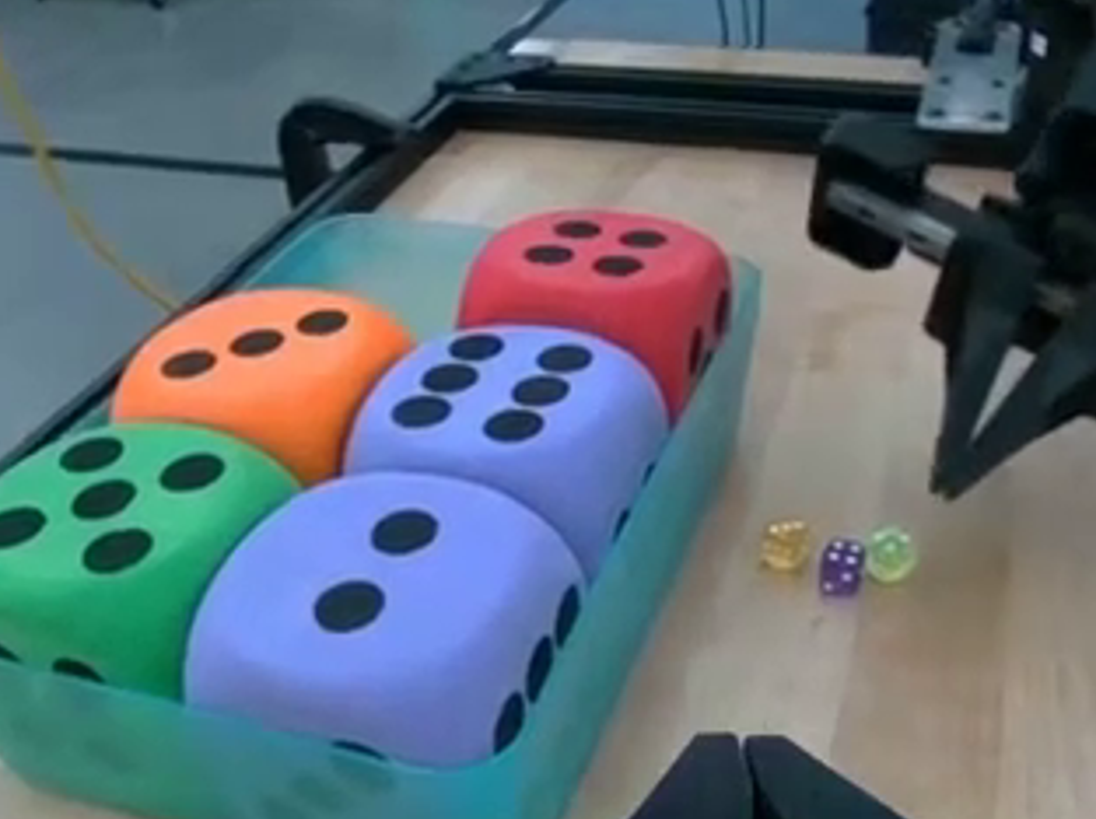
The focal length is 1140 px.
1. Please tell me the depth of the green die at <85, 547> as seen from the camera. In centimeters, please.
Estimated at 28.2 centimetres.
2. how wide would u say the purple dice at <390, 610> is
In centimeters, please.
I'd estimate 8.2 centimetres.
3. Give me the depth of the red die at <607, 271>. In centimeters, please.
Roughly 37.9 centimetres.
